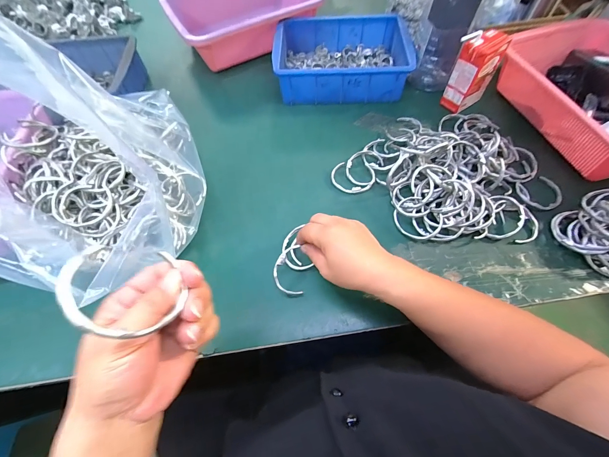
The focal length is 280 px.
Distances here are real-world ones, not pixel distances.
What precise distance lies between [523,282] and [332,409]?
297 mm

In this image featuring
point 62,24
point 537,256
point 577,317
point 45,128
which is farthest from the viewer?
point 577,317

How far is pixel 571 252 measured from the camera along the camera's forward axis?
36.4 centimetres

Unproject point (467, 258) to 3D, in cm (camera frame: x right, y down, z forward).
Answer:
(21.7, 4.0, 37.0)

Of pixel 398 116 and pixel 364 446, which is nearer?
pixel 364 446

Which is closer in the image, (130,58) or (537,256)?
(537,256)

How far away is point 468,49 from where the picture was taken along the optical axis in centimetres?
41.9

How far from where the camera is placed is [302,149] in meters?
0.468

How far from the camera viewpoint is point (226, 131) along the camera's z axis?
0.485 metres

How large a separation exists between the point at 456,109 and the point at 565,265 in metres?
0.292

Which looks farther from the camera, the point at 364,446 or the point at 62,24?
the point at 62,24

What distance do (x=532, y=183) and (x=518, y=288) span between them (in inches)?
6.77

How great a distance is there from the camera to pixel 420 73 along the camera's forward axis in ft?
1.712

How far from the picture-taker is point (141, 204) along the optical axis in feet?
1.155

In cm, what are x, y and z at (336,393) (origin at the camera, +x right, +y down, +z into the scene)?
(2.8, 14.5, 24.6)

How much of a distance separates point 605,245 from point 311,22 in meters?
0.583

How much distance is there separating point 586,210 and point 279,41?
21.70 inches

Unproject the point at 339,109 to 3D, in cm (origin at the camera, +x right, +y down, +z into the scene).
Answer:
(6.4, -21.9, 51.3)

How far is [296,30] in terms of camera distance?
547 millimetres

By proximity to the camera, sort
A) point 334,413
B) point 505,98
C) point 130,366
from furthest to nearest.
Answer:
point 505,98
point 334,413
point 130,366

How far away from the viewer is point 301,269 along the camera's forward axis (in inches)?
14.55

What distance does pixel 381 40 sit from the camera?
562 mm

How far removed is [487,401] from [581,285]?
258 millimetres
